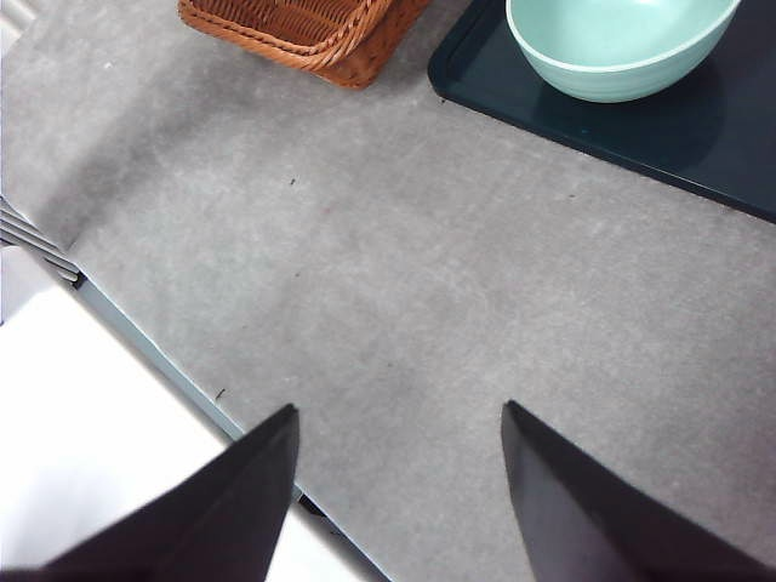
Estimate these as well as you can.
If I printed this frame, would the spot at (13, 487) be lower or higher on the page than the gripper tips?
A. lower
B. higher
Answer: A
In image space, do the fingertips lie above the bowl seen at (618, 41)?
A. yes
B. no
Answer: B
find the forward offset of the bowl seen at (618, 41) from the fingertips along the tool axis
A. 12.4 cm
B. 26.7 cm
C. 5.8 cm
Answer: B
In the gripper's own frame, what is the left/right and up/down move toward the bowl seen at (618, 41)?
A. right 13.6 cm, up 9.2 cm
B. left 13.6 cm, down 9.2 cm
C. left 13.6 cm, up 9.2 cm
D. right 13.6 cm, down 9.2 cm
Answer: A
